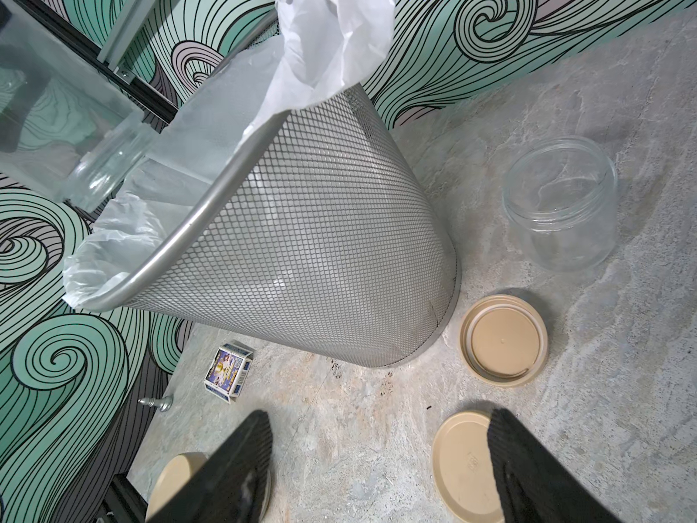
**Question:** I want to know how far the spot at pixel x=429, y=16 is from the camera. Tell me briefly.
**Answer:** The camera is 43.1 cm from the spot at pixel x=429, y=16.

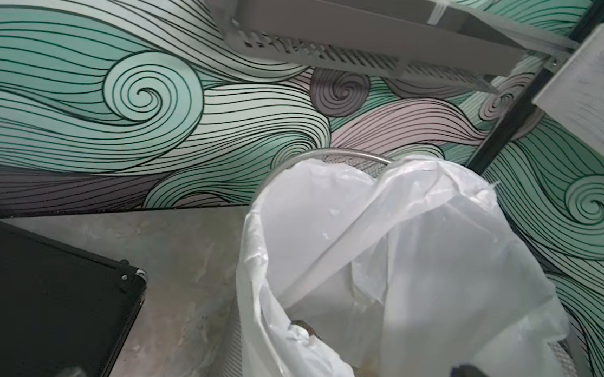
**Question:** I want to know how far the spot at pixel x=416, y=321 is from the camera. Tell me briefly.
**Answer:** The camera is 41.1 cm from the spot at pixel x=416, y=321.

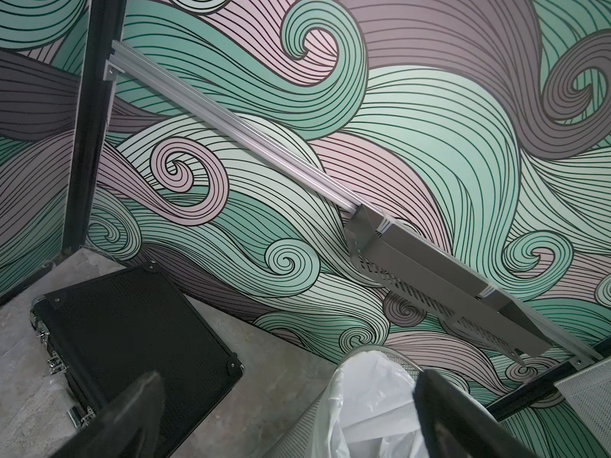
**Question:** I want to know how far the spot at pixel x=347, y=133 is from the camera. Tell me briefly.
**Answer:** The camera is 47.3 cm from the spot at pixel x=347, y=133.

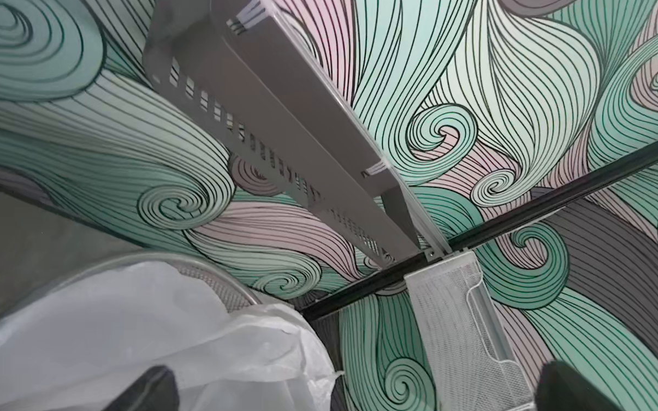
**Question:** I want to know how far the spot at pixel x=177, y=237 is from the camera. Tell me briefly.
**Answer:** The camera is 65.5 cm from the spot at pixel x=177, y=237.

